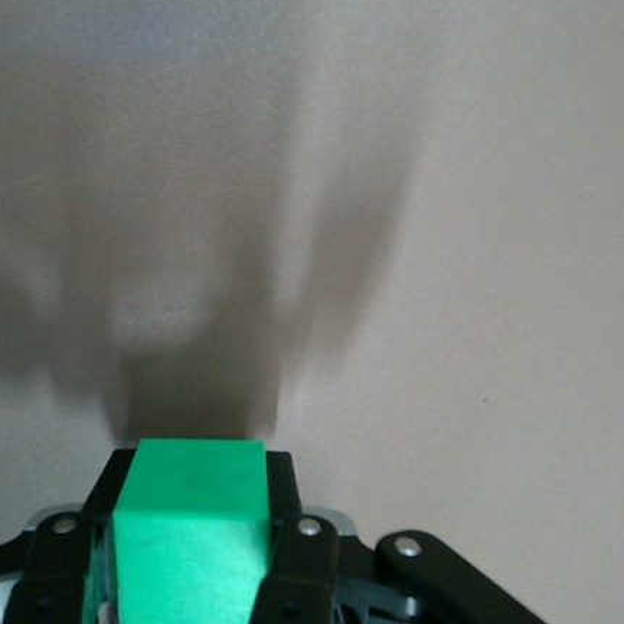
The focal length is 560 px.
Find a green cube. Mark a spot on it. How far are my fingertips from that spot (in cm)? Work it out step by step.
Where the fingertips would meet: pixel (201, 507), depth ≈ 16.4 cm
Green cube: pixel (193, 522), depth ≈ 12.1 cm
Forward = object depth − fingertip depth = 12.1 − 16.4 = -4.3 cm
Right of the fingertips ≈ 0.1 cm
Down from the fingertips ≈ -1.3 cm
Straight-line distance = √(forward² + right² + down²) = √((-4.3)² + 0.1² + (-1.3)²) = 4.5 cm
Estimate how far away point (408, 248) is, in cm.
15.9
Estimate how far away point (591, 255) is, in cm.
16.3
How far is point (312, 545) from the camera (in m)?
0.110
